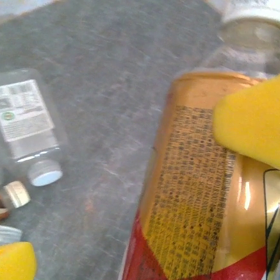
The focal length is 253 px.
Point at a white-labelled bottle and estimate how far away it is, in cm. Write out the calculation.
Location: (19, 118)
Endpoints: (2, 72), (45, 184)
Span in the image = √((45 − 2)² + (184 − 72)²) = 120 px
Actual span ≈ 16.6 cm
Distance = focal length × actual span / span in the image = 253 × 16.6 / 120 = 35.0 cm
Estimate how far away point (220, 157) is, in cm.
8.9
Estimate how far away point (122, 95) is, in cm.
44.8
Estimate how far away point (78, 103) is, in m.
0.418
